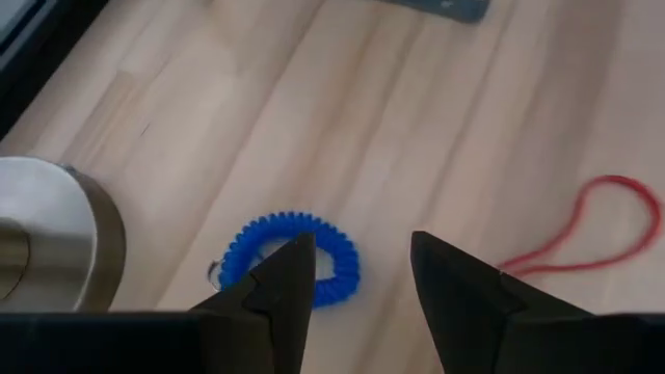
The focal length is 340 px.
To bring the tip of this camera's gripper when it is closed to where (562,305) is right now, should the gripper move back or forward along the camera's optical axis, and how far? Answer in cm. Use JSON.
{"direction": "back", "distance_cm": 5.0}

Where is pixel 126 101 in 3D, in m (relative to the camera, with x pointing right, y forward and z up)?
(-0.116, 0.186, 0.049)

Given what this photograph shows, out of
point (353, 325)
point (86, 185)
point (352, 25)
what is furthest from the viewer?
point (352, 25)

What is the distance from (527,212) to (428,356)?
2.83 inches

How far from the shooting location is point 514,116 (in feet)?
0.505

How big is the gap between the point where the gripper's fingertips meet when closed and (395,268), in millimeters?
37

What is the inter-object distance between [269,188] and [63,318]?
124 mm

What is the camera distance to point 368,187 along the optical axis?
6.02 inches

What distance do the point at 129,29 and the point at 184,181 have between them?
4.39 inches

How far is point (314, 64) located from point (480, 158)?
0.096 m

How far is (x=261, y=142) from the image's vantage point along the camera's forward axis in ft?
0.548

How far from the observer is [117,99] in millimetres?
187

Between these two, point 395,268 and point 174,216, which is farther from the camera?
point 174,216

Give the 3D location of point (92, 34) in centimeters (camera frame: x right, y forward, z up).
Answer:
(-14.9, 20.4, 9.5)

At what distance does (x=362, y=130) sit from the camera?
0.162 m

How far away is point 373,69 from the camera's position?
6.75 inches

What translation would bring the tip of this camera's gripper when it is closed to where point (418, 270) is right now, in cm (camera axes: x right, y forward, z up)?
(1.4, -1.1, -0.5)

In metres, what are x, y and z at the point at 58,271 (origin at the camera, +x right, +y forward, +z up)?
(-0.116, 0.140, -0.034)

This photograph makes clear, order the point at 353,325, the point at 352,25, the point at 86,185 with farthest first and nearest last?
the point at 352,25
the point at 86,185
the point at 353,325

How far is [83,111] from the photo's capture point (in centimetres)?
18.8

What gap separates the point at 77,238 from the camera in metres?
0.145

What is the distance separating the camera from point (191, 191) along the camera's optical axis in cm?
16.4

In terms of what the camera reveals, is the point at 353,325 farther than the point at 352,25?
No

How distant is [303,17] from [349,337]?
16.6 cm

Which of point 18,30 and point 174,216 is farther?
point 18,30

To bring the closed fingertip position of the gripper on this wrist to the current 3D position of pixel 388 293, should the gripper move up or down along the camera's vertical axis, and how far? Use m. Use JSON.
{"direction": "down", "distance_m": 0.024}

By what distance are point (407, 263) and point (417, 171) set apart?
0.041 meters
